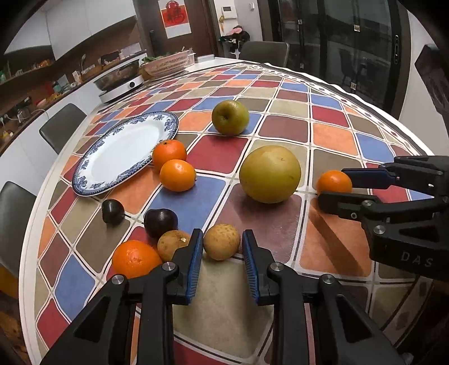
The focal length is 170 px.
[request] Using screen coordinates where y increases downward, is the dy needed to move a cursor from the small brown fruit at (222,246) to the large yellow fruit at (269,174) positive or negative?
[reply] negative
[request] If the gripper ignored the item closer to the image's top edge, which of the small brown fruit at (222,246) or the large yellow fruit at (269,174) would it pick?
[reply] the small brown fruit
